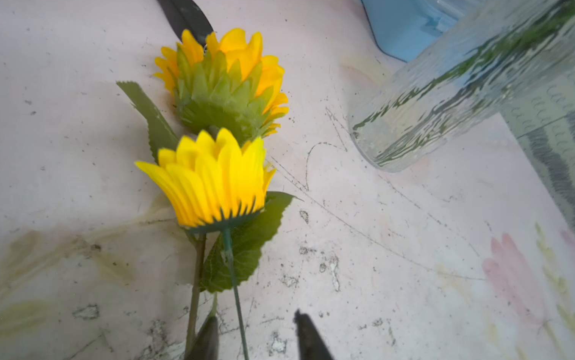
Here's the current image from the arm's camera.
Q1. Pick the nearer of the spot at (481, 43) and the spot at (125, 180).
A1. The spot at (125, 180)

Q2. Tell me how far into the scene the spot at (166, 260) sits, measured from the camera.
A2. Roughly 14.6 cm

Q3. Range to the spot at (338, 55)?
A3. Roughly 33.2 cm

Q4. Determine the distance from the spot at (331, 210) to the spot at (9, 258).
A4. Roughly 21.1 cm

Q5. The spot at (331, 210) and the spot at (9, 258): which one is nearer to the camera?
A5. The spot at (9, 258)

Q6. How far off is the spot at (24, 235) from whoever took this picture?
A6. Roughly 11.6 cm

